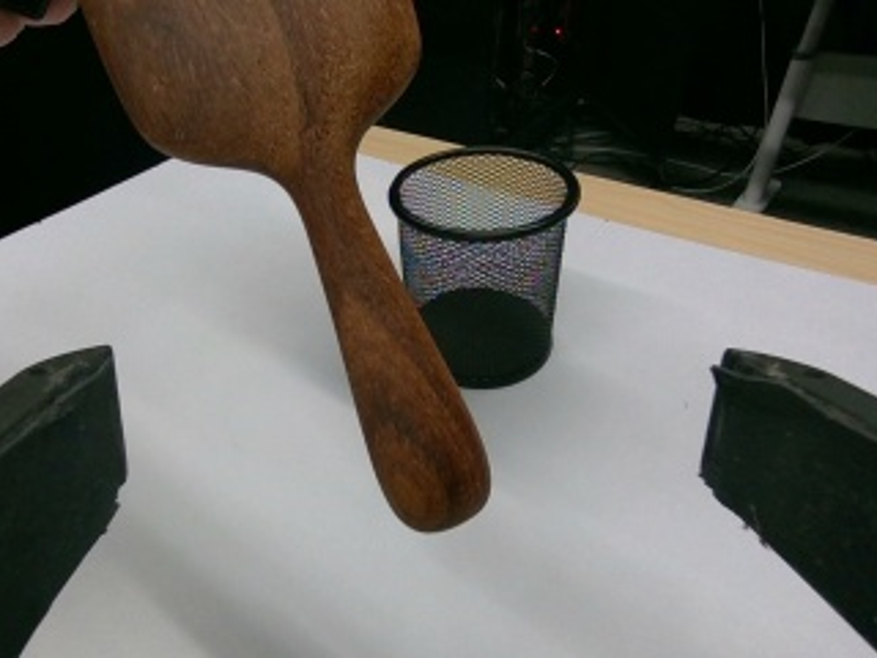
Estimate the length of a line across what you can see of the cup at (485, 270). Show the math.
Actual size ≈ 12.6 cm
Endpoints: (485, 149), (485, 387)
Apparent size = 387 - 149 = 238 px
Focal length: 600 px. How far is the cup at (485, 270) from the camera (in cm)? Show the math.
Depth = focal length · actual size / apparent size = 600 · 12.6 / 238 = 31.8 cm
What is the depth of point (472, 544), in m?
0.252
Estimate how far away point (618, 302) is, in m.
0.360
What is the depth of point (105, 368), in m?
0.081
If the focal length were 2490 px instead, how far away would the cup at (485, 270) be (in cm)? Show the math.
Depth = focal length · actual size / apparent size = 2490 · 12.6 / 238 = 131.8 cm
